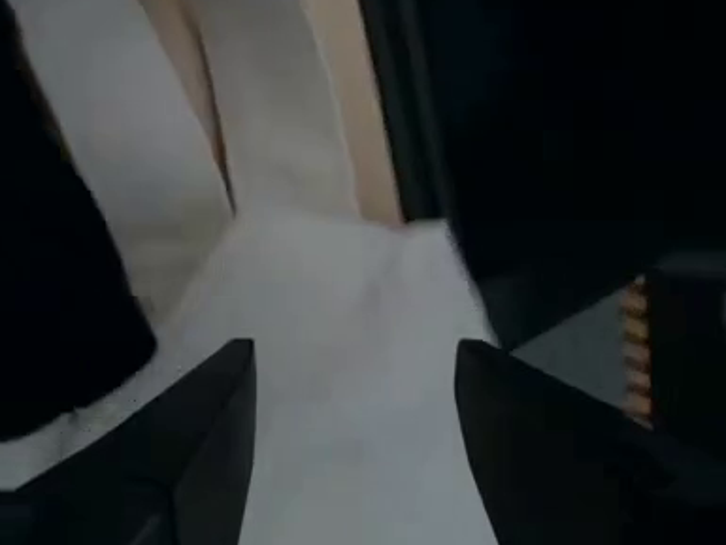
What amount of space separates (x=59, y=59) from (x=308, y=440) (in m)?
0.113

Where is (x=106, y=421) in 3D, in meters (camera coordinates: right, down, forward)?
(-0.059, 0.034, 0.136)

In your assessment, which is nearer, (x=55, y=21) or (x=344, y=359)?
(x=55, y=21)

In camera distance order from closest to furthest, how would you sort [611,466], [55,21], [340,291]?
1. [611,466]
2. [55,21]
3. [340,291]

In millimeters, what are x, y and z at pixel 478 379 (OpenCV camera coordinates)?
(17, 16, 96)

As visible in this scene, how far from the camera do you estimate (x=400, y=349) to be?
17.5cm

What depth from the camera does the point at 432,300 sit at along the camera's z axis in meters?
0.175

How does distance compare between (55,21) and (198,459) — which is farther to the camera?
(55,21)

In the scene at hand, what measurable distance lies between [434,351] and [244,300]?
61 mm

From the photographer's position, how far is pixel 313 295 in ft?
0.520

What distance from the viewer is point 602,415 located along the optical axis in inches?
3.11

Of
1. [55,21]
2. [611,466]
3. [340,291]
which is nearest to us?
[611,466]

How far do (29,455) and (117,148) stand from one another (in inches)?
2.92

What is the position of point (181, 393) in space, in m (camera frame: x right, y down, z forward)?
(-0.024, 0.016, 0.079)

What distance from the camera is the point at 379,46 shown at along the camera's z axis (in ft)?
0.641

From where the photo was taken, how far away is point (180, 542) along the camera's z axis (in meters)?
0.063

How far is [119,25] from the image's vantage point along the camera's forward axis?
5.44 inches

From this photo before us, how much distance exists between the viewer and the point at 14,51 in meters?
0.130

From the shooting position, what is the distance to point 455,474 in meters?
0.194

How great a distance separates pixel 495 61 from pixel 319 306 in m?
0.124

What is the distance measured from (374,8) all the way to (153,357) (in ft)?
0.418

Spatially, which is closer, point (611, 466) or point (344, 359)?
point (611, 466)

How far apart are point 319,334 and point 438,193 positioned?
0.078 meters
